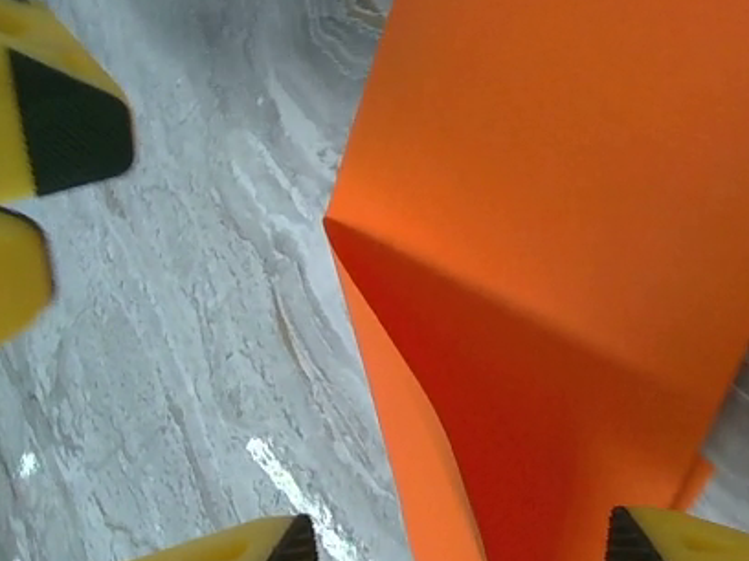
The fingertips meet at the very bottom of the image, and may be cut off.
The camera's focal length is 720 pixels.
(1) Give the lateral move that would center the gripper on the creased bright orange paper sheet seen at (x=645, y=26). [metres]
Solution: 0.031 m to the right.
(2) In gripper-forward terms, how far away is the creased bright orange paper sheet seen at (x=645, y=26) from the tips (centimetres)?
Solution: About 5.6 cm.
